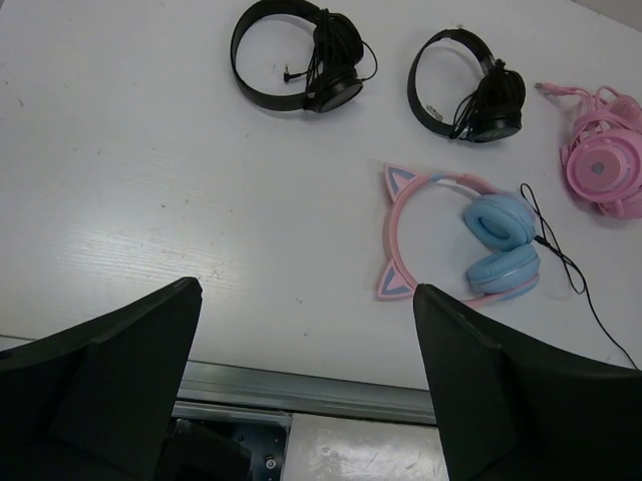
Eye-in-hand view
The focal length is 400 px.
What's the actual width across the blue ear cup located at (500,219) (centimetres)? approximately 8.2 cm
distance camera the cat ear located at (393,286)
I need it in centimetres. approximately 49.4 cm
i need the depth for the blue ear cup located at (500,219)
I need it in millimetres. approximately 494 mm
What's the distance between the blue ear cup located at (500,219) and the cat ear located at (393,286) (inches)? approximately 6.2 in
